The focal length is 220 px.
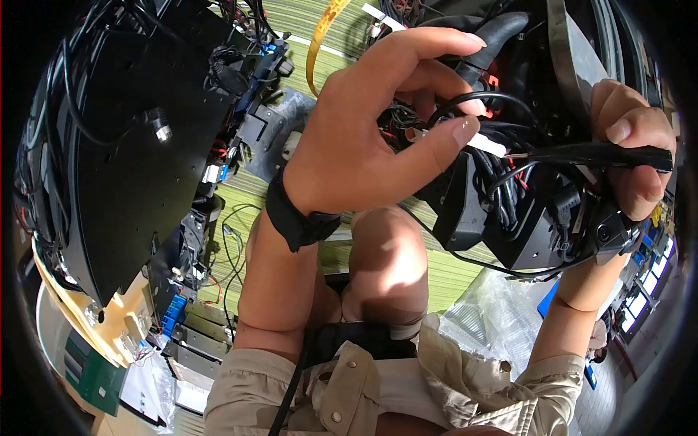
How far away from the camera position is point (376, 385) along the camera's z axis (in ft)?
0.547

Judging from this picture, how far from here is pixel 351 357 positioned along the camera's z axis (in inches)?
7.74

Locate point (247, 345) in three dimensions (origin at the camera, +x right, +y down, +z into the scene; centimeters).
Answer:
(-11.0, 13.3, 18.4)

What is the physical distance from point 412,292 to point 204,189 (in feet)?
1.765

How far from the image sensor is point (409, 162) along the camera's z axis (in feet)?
0.307

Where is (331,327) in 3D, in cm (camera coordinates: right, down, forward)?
(-3.8, 18.9, 34.6)

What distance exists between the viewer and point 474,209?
0.497 ft

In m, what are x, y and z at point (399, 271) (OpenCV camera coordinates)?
(0.059, 0.071, 0.278)

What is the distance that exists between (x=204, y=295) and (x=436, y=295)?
3.761ft

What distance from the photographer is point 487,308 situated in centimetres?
88.3

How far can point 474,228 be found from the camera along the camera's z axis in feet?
0.527

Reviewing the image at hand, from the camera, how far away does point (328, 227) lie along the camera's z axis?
0.144m

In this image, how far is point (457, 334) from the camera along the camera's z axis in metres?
0.936

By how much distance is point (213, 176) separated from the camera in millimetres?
382
